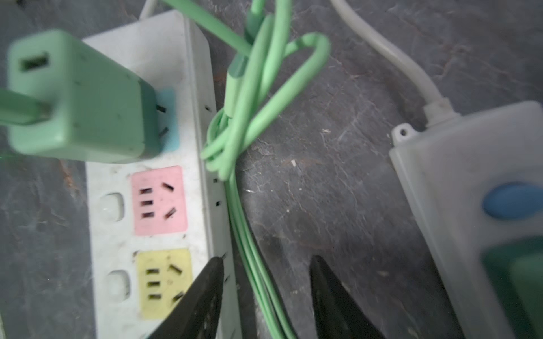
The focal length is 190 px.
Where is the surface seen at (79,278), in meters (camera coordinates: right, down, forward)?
(-0.147, 0.086, 0.149)

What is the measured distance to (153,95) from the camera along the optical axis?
106mm

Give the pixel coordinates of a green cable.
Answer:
(236,205)

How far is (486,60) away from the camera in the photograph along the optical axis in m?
0.107

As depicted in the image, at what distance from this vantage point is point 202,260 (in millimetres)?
100

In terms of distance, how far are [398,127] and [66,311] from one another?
0.271m

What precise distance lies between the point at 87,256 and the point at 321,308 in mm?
178

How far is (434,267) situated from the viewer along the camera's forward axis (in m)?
0.107

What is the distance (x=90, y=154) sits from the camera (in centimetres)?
8.0

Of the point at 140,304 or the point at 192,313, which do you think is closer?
the point at 192,313

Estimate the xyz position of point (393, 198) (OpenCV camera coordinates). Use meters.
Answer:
(0.075, 0.020, 0.112)

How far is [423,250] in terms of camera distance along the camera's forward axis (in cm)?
10.8

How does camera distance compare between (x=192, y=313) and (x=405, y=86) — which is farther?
(x=405, y=86)

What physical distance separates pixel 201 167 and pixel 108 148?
0.040 m

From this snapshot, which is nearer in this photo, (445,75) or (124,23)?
(445,75)

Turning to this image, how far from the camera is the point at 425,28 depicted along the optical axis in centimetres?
11.3

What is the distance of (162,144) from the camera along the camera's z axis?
0.107 metres

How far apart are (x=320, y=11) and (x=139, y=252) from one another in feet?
0.582
